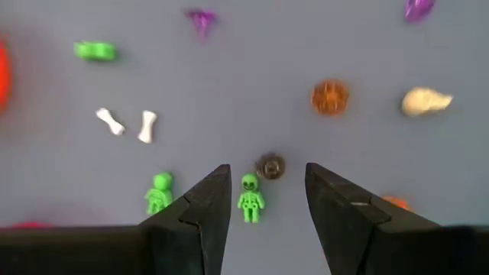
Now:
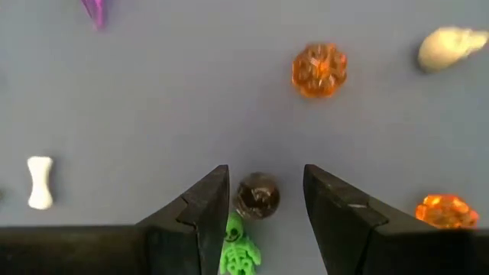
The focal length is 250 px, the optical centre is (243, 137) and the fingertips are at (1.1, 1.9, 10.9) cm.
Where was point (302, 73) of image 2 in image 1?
[318, 98]
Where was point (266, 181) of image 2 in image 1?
[278, 158]
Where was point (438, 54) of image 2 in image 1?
[412, 106]
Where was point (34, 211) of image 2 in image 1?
[140, 143]
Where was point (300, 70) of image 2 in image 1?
[317, 95]
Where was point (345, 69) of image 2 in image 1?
[347, 100]
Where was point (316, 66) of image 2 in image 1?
[328, 95]
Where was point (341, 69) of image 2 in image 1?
[345, 99]
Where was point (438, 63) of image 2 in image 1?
[412, 112]
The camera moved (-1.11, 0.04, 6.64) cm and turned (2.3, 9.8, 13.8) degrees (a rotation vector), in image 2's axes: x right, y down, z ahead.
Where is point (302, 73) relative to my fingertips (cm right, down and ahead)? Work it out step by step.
Same point in image 1: (318, 98)
Lens distortion: small
Without the rotation = (318, 98) rotated by (-2.3, -9.8, -13.8) degrees = (264, 98)
Disparity in x = 264 - 302 = -38 px
Pixels from centre = 264 - 243 = 21 px
Depth = (focal length * move right - pixels from centre * move ahead) / disparity = (250 * (-1.11) - 21 * 6.64) / (-38) = (-277.5 - 139.44) / (-38) = -416.94 / (-38) = 11.0 cm
Right of the camera = (x - centre x) * depth / focal length = (302 - 243) * 11.0 / 250 = 2.6 cm
Down from the camera = (y - centre y) * depth / focal length = (73 - 137) * 11.0 / 250 = -2.8 cm
From the fingertips = (right, down, depth) - fingertips = (2.6, -2.8, 11.0) - (1.1, 1.9, 10.9) = (1.5, -4.7, 0.1) cm
Between the fingers? no
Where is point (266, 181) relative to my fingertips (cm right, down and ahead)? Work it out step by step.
Same point in image 1: (278, 158)
Lens distortion: small
Without the rotation = (278, 158) rotated by (-2.3, -9.8, -13.8) degrees = (241, 164)
Disparity in x = 241 - 266 = -25 px
Pixels from centre = 241 - 243 = -2 px
Depth = (focal length * move right - pixels from centre * move ahead) / disparity = (250 * (-1.11) - (-2) * 6.64) / (-25) = (-277.5 - (-13.28)) / (-25) = -264.22 / (-25) = 10.6 cm
Right of the camera = (x - centre x) * depth / focal length = (266 - 243) * 10.6 / 250 = 1.0 cm
Down from the camera = (y - centre y) * depth / focal length = (181 - 137) * 10.6 / 250 = 1.9 cm
From the fingertips = (right, down, depth) - fingertips = (1.0, 1.9, 10.6) - (1.1, 1.9, 10.9) = (-0.1, 0.0, -0.3) cm
Between the fingers? yes
